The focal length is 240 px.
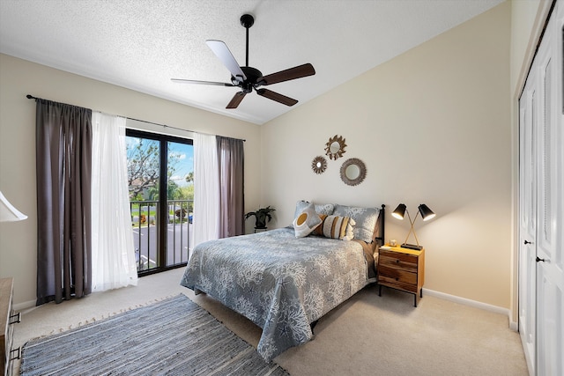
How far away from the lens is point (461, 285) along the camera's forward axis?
8.97ft

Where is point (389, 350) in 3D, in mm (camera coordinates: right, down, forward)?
(884, 1328, 1925)

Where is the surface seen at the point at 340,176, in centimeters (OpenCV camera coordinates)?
(94, -18, 379)

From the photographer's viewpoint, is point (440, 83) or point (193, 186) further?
point (193, 186)

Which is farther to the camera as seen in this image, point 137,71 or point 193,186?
point 193,186

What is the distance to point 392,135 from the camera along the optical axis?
10.6 feet

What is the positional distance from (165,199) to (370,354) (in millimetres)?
3369

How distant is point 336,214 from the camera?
346 cm

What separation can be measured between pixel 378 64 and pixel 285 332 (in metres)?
3.55

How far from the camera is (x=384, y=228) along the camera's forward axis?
3.29 m

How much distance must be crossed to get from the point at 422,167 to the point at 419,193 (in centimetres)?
33

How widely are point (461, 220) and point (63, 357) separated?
4.00 metres

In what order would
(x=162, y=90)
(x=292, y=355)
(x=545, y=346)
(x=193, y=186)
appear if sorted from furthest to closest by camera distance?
(x=193, y=186) → (x=162, y=90) → (x=292, y=355) → (x=545, y=346)

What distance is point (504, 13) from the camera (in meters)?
2.46

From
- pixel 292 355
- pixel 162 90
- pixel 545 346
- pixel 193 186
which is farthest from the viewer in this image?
pixel 193 186

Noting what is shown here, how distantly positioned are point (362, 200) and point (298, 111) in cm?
205

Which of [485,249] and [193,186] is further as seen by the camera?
[193,186]

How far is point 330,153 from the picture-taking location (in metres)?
3.91

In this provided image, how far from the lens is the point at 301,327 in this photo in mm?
1808

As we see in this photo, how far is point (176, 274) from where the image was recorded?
11.9ft

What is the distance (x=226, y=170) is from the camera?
4348 mm

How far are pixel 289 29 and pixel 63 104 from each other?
2718 millimetres

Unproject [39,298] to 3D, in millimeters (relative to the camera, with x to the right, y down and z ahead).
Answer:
(-2659, 1207, 2574)
